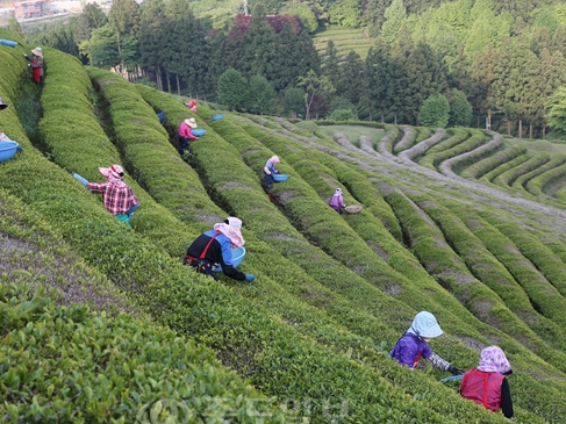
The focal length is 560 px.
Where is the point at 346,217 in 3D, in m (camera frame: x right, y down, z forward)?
(2.91, 0.26, 25.70)

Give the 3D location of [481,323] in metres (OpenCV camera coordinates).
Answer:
(6.58, 3.70, 18.96)

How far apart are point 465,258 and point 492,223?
24.0ft

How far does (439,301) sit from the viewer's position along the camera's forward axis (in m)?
20.0

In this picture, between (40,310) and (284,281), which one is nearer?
(40,310)

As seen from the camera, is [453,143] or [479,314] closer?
[479,314]

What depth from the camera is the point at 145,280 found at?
9575mm

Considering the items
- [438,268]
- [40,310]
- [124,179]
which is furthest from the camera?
[438,268]

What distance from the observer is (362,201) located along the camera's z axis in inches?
1151

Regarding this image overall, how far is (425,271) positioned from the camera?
2331 centimetres

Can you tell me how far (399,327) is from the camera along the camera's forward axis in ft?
48.4

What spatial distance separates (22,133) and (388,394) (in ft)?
48.8

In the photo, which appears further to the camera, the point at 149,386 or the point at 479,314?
the point at 479,314

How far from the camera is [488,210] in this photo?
36.0 metres

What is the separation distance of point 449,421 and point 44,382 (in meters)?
5.30

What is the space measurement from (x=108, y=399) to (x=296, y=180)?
868 inches

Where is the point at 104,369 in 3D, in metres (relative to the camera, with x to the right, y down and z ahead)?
(-1.75, 1.55, 5.36)

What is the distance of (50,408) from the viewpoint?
15.1 feet

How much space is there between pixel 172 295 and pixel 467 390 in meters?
5.49

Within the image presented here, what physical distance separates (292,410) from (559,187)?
65.4m

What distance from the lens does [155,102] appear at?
31.9 metres

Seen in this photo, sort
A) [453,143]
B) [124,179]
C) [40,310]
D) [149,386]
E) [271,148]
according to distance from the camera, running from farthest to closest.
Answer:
[453,143] > [271,148] > [124,179] > [40,310] > [149,386]

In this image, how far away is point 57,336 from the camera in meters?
5.75
